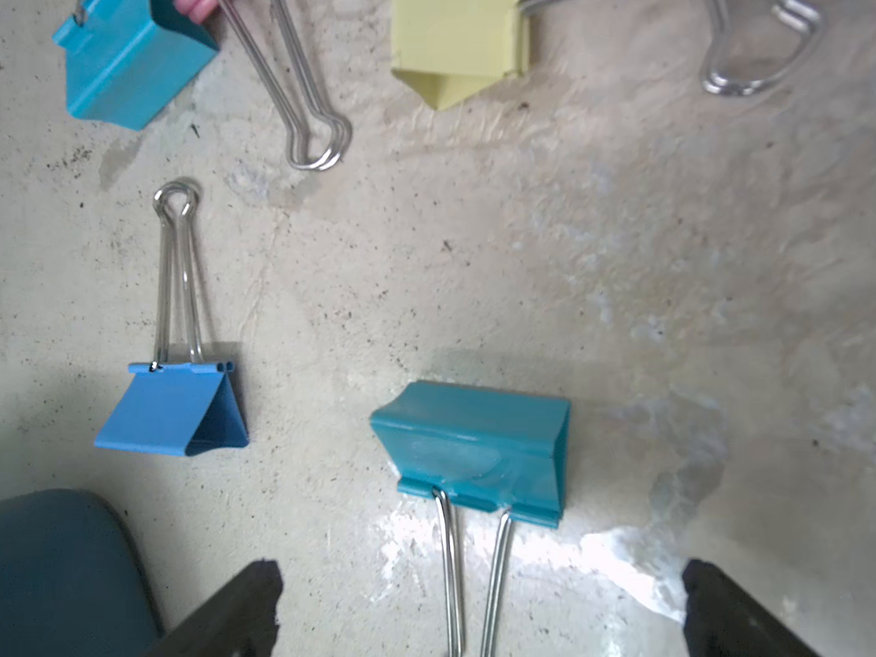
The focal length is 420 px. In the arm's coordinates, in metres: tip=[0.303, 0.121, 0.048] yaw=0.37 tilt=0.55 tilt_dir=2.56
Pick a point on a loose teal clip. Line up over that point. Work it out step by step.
Loose teal clip: pixel (472, 443)
Where the gripper would land: (523, 525)
Error right in the image: about -0.008 m
Error up in the image: about 0.028 m
Image right, in the arm's axes = (cos(yaw), sin(yaw)) = (cos(0.37), sin(0.37)) = (0.932, 0.362)
Image up, in the arm's axes = (-sin(yaw), cos(yaw)) = (-0.362, 0.932)
Move = error right * image right + error up * image up = -0.008 * (0.932, 0.362) + 0.028 * (-0.362, 0.932) = (-0.018, 0.023) m
Goal = tip + move = (0.303, 0.121) + (-0.018, 0.023) = (0.285, 0.144) m
Distance to move = sqrt((-0.018)^2 + 0.023^2) = 0.029 m
Already lined up (within 0.02 m)? 0.029 >= 0.02, so no
